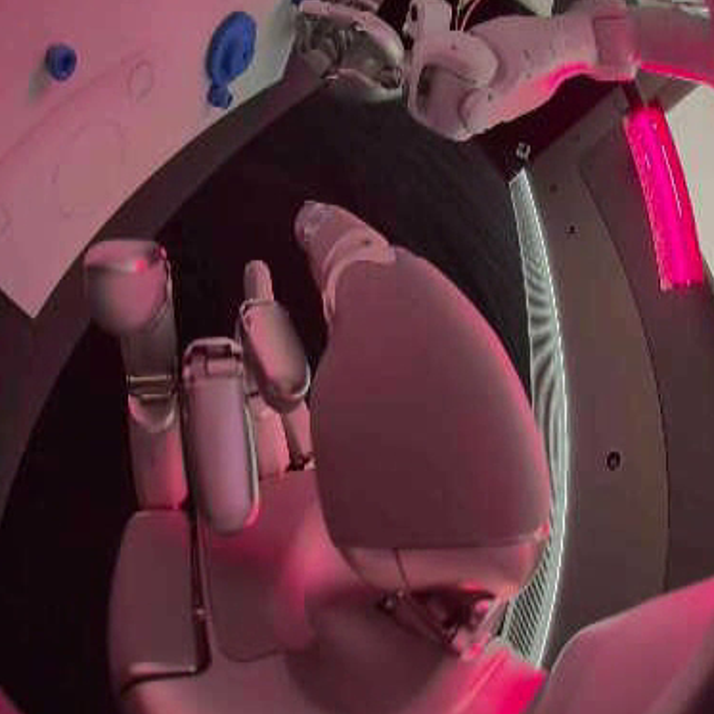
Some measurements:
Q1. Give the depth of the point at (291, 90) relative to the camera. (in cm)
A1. roughly 35.7 cm

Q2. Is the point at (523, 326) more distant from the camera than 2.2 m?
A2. nope

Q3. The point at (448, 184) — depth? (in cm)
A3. roughly 137.5 cm

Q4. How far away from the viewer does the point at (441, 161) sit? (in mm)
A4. roughly 1411 mm

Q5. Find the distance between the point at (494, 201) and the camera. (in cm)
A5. roughly 178.4 cm

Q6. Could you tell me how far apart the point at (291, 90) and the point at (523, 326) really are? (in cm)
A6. roughly 167.7 cm

